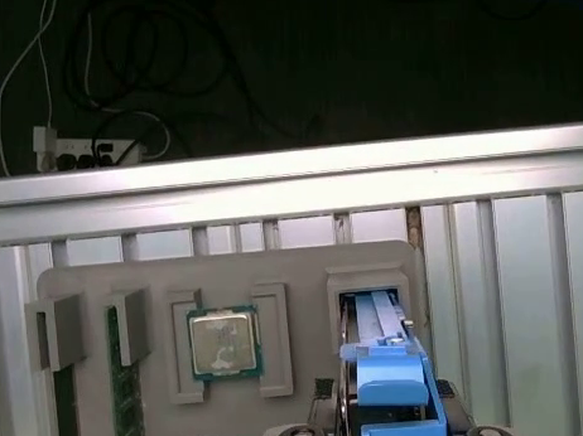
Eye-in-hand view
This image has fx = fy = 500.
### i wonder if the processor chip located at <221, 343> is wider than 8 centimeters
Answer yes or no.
no

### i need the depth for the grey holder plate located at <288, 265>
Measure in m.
0.271

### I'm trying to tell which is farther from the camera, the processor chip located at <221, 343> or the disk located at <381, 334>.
processor chip

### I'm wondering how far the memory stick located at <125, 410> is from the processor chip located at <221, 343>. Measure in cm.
5.8

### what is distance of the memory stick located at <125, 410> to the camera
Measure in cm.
25.2

